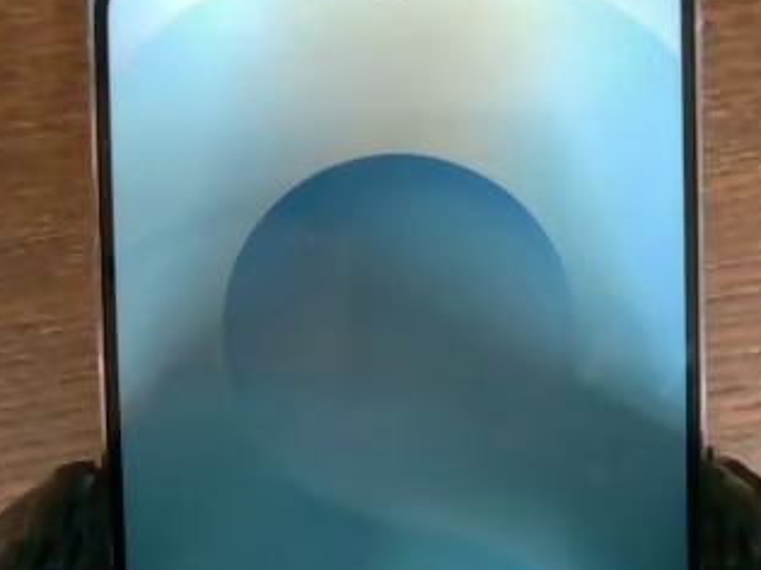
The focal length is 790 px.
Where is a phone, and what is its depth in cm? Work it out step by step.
Position in the image: (397, 143)
Opposite edges: (103, 297), (699, 289)
Span in pixels = sqrt((699 - 103)**2 + (297 - 289)**2) = 596 px
Physical span ~ 7.0 cm
Distance = focal length * physical span / span in pixels = 790 * 7.0 / 596 = 9.3 cm
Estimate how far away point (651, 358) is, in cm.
9.2
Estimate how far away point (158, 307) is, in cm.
9.2
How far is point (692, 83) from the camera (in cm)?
9.2
